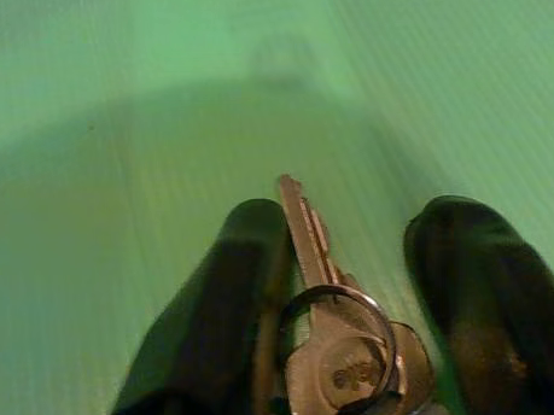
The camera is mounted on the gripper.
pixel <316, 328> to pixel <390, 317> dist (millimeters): 15
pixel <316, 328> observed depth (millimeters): 93
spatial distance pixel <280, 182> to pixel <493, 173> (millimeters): 48
